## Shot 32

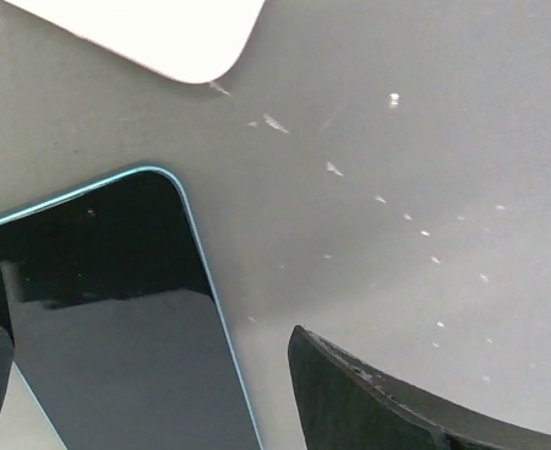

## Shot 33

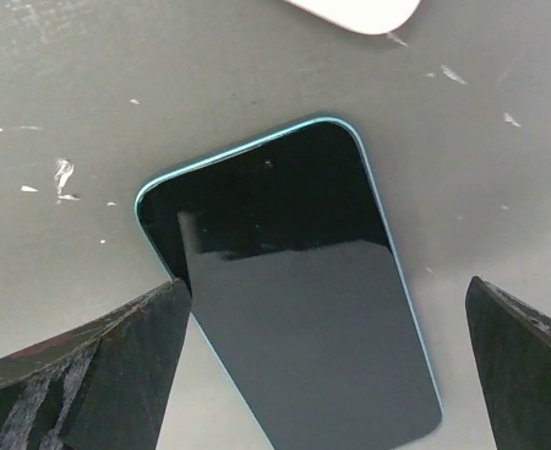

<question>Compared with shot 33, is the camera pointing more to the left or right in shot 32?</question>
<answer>right</answer>
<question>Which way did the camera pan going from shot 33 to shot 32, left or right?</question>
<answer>right</answer>
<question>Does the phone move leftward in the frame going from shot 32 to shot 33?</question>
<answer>no</answer>
